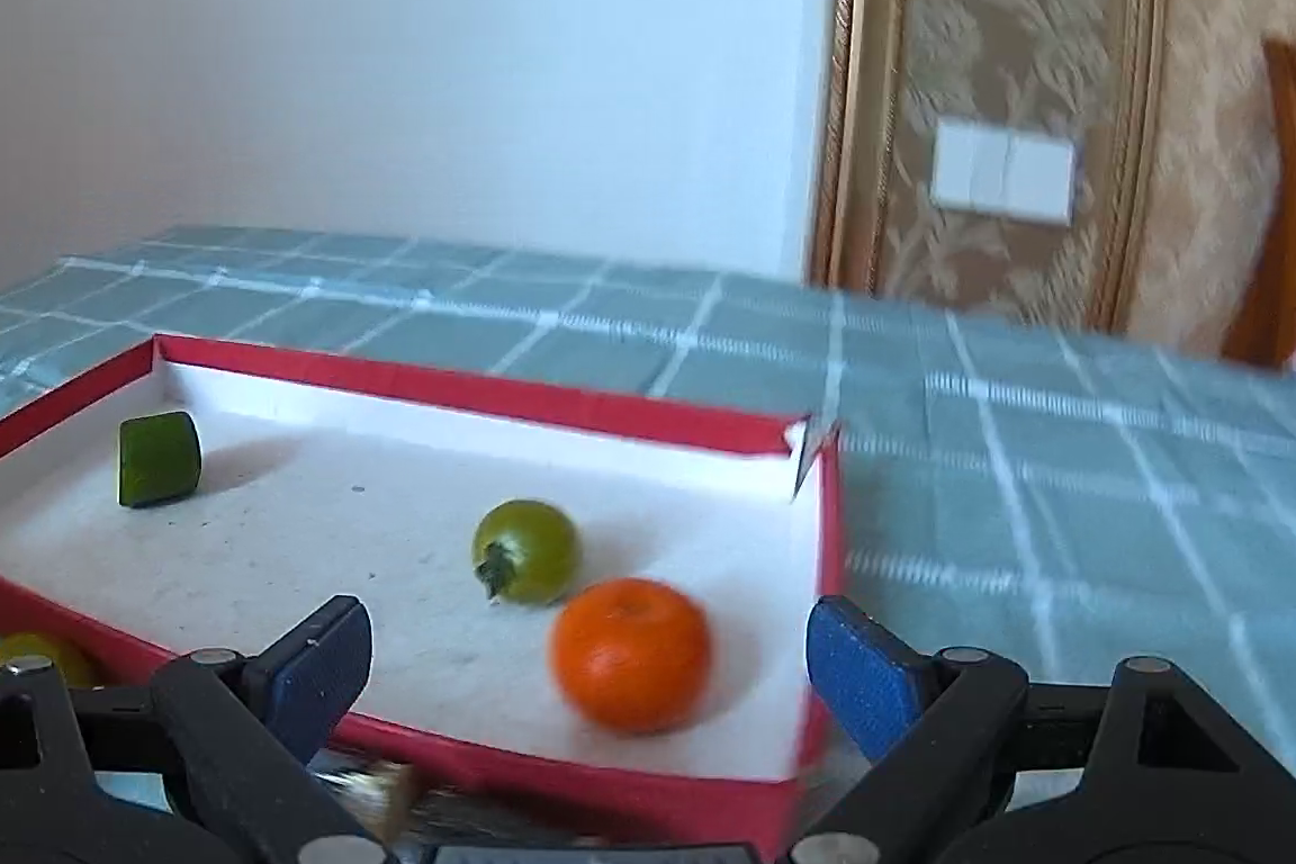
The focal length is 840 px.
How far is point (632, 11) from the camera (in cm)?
82.3
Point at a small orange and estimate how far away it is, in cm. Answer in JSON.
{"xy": [630, 653], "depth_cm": 20.2}
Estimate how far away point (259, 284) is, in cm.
57.8
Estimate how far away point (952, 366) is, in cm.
49.2
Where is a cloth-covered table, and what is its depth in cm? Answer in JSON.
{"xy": [1106, 470], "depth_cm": 36.7}
